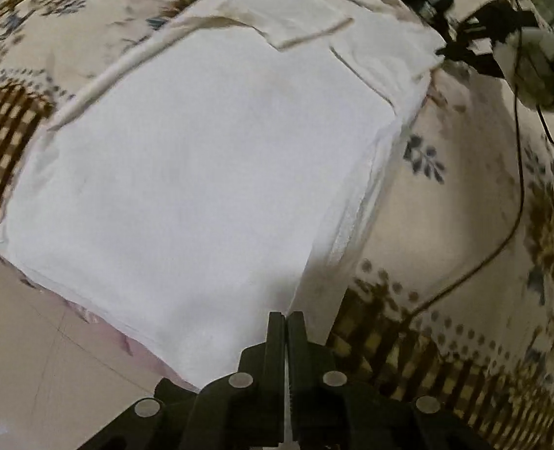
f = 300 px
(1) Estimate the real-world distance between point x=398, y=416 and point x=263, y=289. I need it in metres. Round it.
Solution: 0.18 m
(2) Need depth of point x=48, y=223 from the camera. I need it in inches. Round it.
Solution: 9 in
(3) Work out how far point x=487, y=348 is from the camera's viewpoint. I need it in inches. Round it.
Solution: 10 in
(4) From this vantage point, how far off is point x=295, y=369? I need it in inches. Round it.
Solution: 3 in
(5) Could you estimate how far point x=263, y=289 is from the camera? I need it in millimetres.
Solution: 236 mm
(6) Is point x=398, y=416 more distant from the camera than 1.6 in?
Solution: yep
